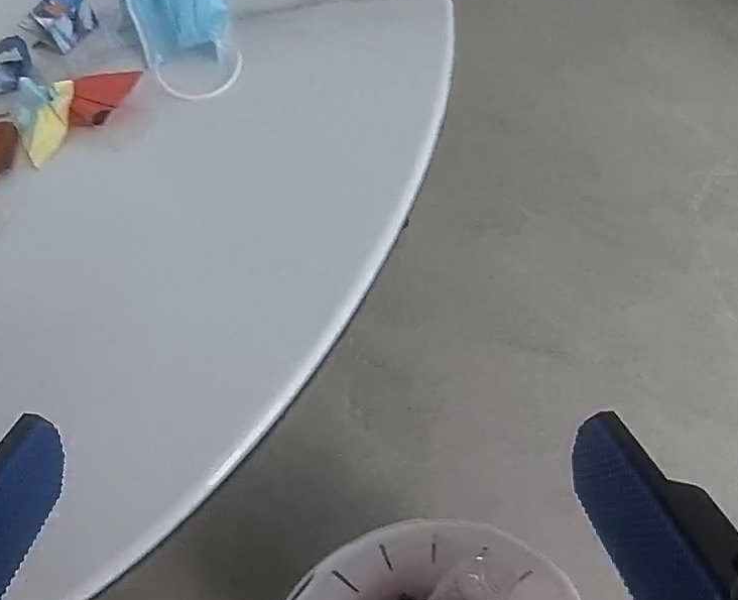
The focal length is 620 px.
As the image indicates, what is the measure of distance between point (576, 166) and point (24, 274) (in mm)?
1229

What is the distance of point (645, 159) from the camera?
1326 millimetres

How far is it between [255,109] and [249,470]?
0.778m

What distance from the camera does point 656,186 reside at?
128.6 cm

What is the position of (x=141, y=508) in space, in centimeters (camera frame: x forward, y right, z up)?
(27.7, -10.8, -10.4)

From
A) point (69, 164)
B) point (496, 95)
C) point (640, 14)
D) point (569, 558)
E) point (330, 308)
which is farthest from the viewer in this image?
point (640, 14)

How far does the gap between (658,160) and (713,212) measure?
0.595 feet

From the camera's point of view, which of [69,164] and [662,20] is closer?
[69,164]

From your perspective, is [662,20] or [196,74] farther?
[662,20]

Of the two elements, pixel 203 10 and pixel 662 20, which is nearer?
pixel 203 10

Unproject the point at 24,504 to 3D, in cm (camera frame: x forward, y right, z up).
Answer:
(9.0, -5.7, -3.6)

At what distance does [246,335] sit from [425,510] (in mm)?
762

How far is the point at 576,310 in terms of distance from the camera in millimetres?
1152

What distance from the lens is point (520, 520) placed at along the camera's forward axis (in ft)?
3.168

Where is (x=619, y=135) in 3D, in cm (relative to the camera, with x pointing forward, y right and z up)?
(137.1, 60.7, 38.0)

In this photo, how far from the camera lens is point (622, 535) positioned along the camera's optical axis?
3.64 inches

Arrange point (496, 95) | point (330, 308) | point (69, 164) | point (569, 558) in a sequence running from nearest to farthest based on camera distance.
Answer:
1. point (330, 308)
2. point (69, 164)
3. point (569, 558)
4. point (496, 95)

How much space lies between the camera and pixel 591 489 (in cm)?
10.6

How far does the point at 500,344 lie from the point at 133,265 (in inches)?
34.46

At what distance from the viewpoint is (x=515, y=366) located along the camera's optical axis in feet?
3.629

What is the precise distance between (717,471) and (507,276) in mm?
559

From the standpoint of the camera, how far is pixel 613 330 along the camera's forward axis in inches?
44.22

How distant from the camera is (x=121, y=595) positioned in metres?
0.931
